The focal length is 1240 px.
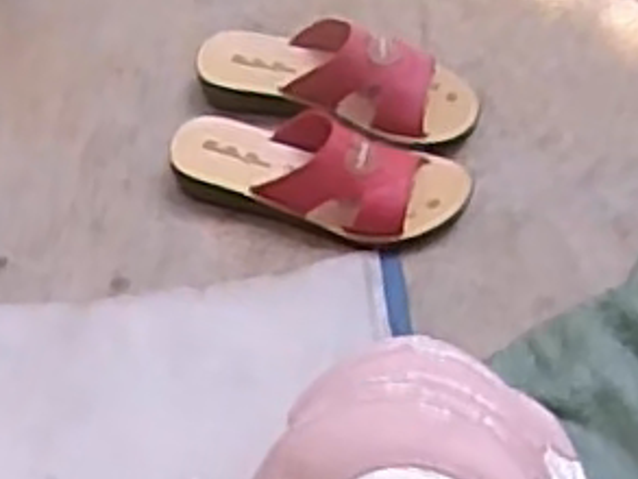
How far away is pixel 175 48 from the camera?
109.1cm

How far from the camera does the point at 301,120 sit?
3.151 ft

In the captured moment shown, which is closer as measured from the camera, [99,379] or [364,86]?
[99,379]

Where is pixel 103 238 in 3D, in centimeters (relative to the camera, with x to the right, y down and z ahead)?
(-17.1, -0.1, 97.7)

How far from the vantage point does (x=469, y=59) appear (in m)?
1.08

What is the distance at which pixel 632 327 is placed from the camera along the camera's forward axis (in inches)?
34.78

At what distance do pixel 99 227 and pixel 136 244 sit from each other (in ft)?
0.12

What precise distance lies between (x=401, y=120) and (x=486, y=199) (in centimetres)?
9.1

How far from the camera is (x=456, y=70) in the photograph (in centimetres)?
107.8

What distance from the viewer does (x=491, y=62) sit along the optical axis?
108.3 centimetres

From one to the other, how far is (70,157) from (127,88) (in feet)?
0.28

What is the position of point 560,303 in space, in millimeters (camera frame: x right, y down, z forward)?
(177, 48, 916)

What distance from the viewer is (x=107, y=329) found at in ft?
2.96

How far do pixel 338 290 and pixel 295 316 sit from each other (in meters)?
0.04

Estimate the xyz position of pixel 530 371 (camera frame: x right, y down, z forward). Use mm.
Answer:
(146, 92, 859)

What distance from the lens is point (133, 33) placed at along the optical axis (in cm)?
110.6

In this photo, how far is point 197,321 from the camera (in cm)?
90.7

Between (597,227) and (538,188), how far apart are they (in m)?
0.06
